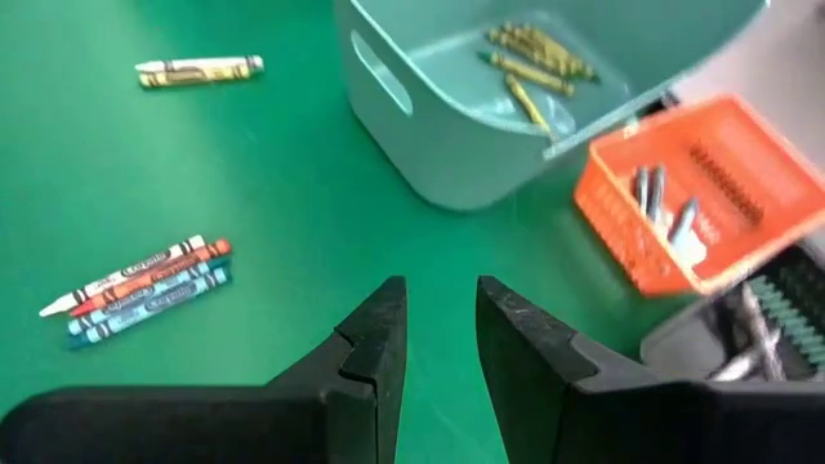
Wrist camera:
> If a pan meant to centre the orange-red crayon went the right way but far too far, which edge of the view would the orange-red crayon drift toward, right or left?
right
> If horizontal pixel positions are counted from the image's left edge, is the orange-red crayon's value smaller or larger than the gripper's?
smaller
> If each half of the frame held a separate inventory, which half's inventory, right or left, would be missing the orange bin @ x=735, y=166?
left
